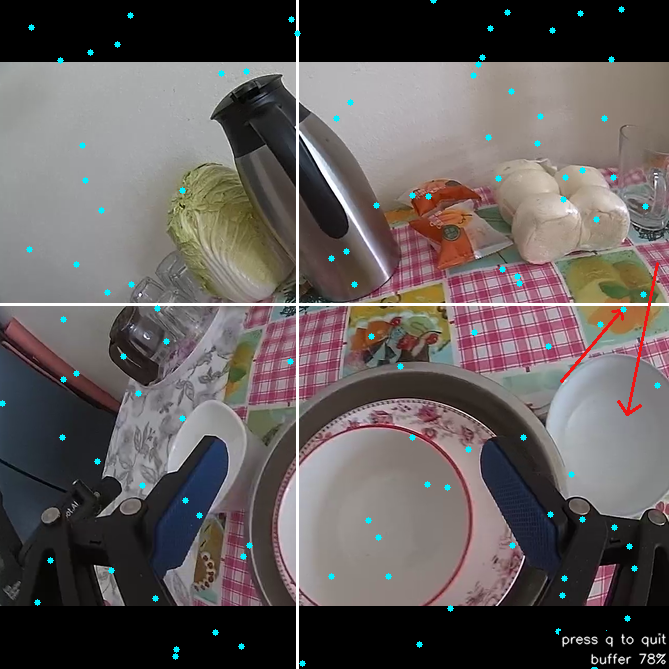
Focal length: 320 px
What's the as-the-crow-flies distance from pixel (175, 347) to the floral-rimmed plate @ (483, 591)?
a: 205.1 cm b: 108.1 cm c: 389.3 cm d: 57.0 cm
d

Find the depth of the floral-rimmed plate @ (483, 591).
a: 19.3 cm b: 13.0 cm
b

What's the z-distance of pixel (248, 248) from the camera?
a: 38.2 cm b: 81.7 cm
a

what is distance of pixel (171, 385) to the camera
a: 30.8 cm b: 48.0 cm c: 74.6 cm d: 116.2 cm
b

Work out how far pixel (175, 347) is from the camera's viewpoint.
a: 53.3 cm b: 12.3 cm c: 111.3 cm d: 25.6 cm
a

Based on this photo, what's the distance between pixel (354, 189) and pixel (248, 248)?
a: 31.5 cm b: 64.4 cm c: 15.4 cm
c

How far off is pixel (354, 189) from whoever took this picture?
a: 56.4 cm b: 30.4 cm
b

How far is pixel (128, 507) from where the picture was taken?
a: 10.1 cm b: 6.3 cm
b

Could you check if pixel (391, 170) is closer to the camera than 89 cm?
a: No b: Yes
b

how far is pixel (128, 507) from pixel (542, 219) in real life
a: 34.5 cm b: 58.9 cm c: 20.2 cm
a

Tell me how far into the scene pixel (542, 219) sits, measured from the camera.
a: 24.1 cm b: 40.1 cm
a

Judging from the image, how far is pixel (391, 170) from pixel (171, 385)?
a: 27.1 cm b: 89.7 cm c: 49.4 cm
c

